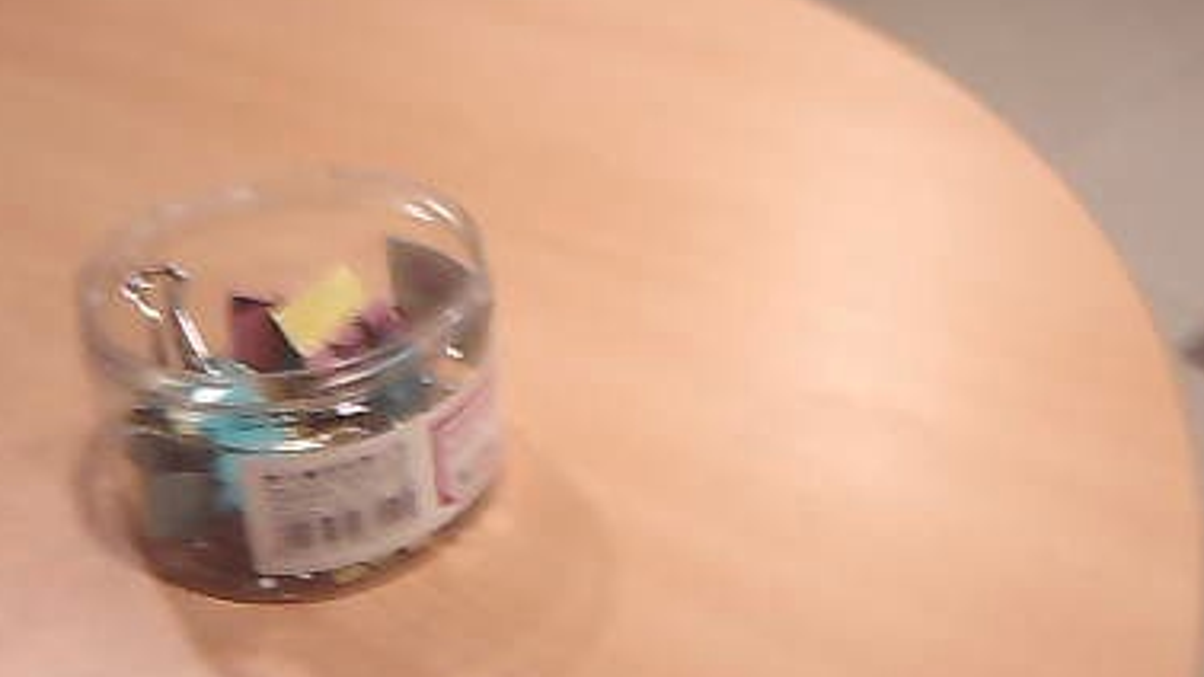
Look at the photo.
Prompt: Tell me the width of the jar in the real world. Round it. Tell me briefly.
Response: I'd put it at 0.09 m.

